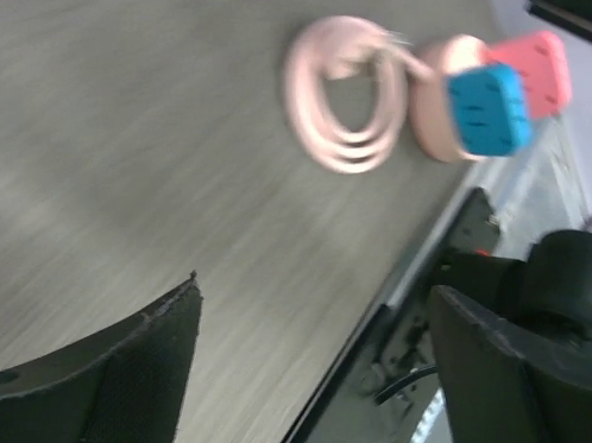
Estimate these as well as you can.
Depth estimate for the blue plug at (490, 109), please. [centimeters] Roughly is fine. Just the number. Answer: 34
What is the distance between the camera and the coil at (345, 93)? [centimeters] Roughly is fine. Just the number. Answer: 32
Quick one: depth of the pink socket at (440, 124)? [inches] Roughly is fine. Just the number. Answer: 15
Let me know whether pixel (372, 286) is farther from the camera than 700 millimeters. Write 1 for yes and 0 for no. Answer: 0
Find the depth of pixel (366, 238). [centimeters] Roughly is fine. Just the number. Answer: 34
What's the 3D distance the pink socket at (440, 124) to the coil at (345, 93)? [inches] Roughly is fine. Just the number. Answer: 4
